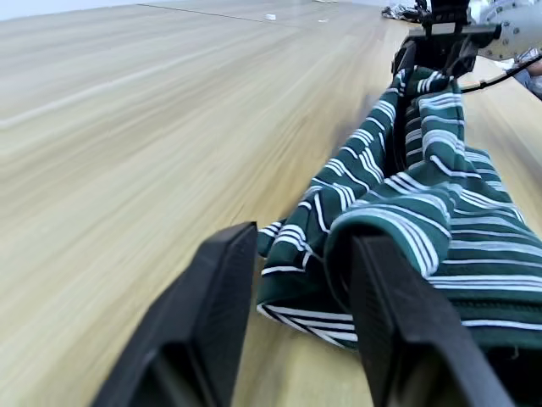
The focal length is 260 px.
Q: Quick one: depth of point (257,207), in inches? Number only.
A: 7.1
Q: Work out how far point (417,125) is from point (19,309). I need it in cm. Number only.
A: 26.4
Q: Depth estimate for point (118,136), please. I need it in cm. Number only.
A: 21.8
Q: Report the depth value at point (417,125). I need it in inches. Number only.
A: 7.7
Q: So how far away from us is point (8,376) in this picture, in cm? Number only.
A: 9.6
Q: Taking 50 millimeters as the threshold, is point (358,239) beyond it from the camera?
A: yes
